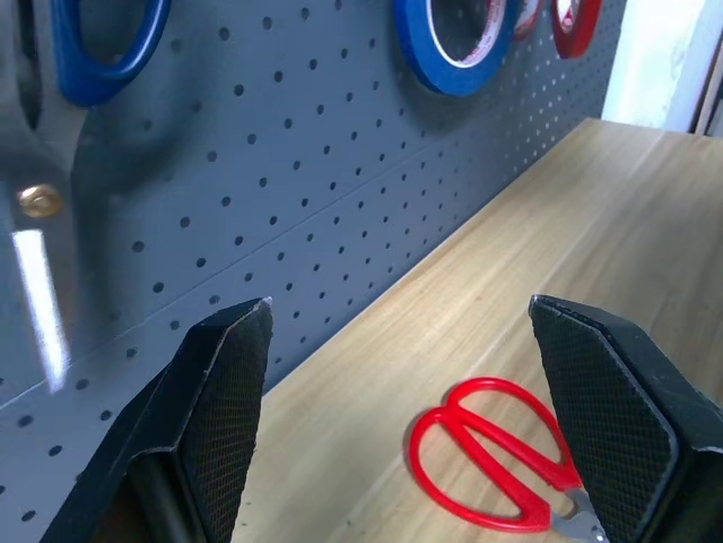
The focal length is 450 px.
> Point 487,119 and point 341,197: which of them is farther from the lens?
point 487,119
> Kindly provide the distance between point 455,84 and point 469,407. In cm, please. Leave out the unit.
21.6
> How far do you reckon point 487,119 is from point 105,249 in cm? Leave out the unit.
33.8
